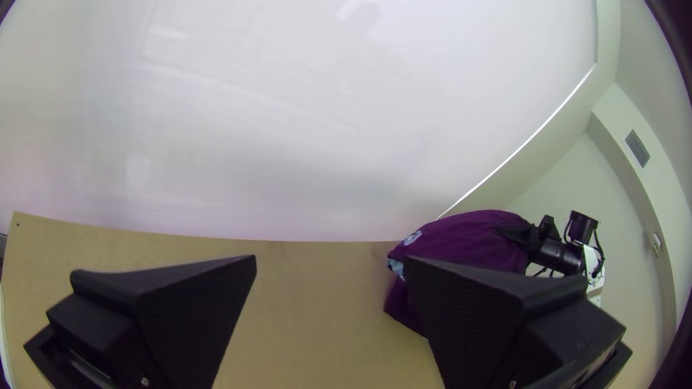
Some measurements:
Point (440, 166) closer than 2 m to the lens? yes
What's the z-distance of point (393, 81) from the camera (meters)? 0.442 m
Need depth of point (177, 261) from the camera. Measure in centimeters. 36.5 cm
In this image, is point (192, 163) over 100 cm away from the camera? no
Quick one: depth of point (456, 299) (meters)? 0.067 m
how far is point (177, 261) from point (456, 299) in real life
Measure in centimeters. 43.1 cm
